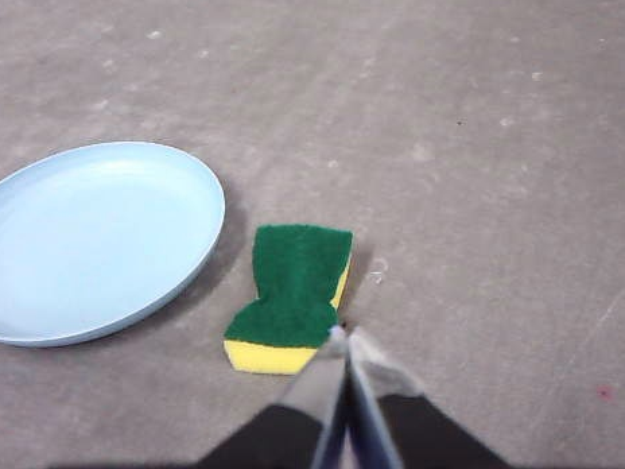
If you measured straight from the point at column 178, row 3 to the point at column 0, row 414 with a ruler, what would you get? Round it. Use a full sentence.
Taking depth into account, the point at column 178, row 3 and the point at column 0, row 414 are 55 cm apart.
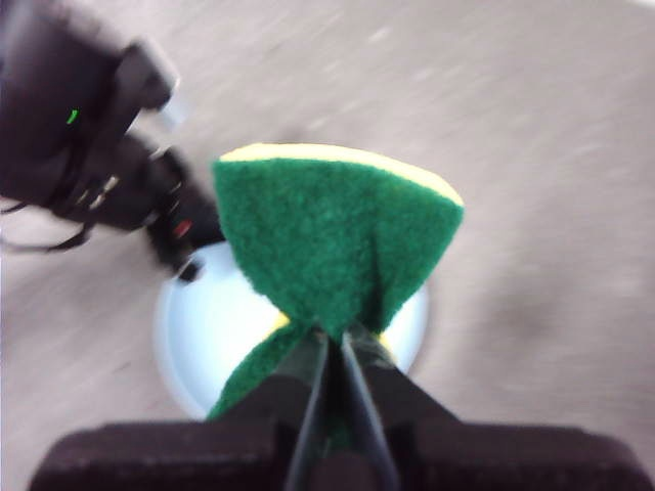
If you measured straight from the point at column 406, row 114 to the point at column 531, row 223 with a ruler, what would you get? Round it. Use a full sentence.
Taking depth into account, the point at column 406, row 114 and the point at column 531, row 223 are 17 cm apart.
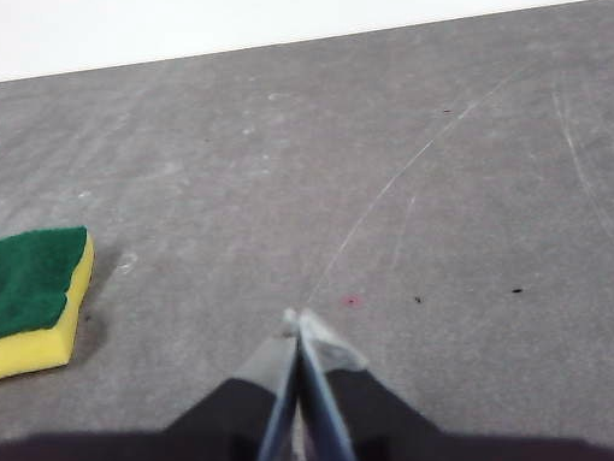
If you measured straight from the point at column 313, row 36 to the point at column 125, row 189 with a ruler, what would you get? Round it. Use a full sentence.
Taking depth into account, the point at column 313, row 36 and the point at column 125, row 189 are 40 cm apart.
